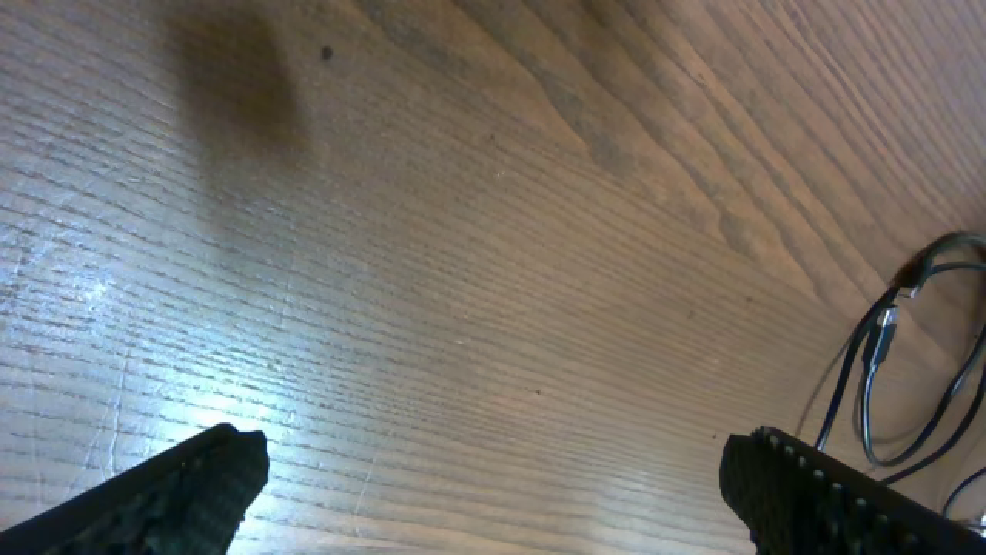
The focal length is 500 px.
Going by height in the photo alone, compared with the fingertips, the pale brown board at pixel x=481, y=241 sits higher.
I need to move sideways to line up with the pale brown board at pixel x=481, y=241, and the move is 0.005 metres to the left.
